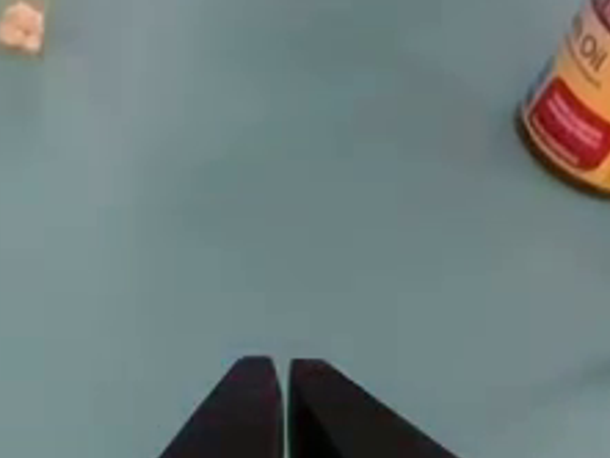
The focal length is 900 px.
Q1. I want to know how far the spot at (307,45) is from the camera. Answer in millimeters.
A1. 421 millimeters

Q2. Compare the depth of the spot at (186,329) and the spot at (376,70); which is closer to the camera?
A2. the spot at (186,329)

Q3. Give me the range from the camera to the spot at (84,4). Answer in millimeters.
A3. 393 millimeters

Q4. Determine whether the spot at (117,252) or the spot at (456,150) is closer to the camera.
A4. the spot at (117,252)

